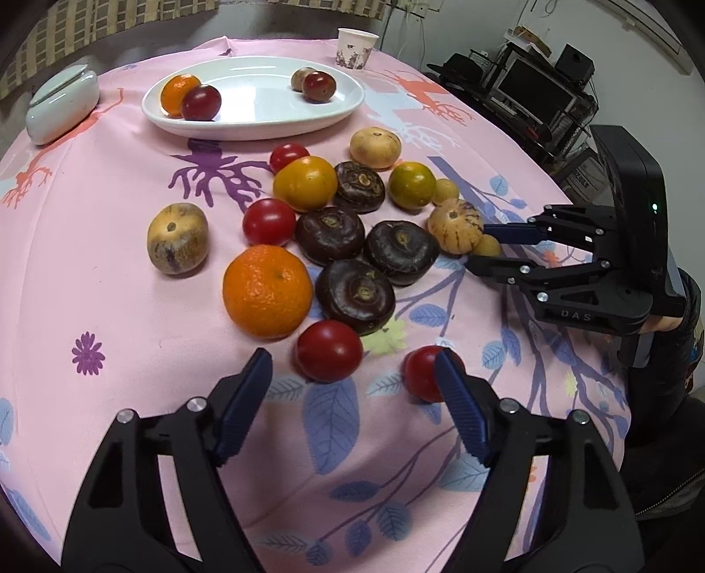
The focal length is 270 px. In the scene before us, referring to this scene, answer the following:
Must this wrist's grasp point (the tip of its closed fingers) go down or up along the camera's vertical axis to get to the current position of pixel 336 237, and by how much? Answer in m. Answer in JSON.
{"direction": "up", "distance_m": 0.059}

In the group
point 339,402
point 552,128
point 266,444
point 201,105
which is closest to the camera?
point 266,444

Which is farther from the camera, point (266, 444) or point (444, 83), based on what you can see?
point (444, 83)

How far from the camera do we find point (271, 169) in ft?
0.638

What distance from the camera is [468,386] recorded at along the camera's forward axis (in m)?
0.083

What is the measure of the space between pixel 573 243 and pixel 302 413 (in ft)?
0.763

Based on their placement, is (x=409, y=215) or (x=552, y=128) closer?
(x=409, y=215)

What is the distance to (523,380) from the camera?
0.505 feet

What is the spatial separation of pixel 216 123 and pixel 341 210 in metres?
0.121

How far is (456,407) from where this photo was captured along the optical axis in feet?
0.280

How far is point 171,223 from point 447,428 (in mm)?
186

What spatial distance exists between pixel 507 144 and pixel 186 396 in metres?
0.521

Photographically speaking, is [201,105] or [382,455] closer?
[382,455]

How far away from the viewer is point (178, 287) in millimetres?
130

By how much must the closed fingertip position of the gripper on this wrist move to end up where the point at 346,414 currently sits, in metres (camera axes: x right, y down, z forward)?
(-0.003, 0.031, -0.010)

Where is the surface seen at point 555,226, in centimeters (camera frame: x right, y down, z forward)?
(16.4, -4.3, 17.2)

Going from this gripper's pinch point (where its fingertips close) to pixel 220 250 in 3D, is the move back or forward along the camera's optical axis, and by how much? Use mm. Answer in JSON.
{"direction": "forward", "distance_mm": 19}

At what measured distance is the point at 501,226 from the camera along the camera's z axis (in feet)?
0.654

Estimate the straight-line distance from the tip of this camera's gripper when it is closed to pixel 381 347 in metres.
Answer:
0.022

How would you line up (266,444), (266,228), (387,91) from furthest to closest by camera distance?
(387,91) → (266,228) → (266,444)

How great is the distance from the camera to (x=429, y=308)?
16.7 centimetres

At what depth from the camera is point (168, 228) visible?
0.388 feet

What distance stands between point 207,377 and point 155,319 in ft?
0.145

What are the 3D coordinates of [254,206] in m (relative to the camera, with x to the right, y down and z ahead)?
(-0.057, -0.043, 0.145)

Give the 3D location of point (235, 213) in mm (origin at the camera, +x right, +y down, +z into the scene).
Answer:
(-78, -45, 166)

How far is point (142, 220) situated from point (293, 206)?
10.9cm

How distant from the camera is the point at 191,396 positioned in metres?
0.104
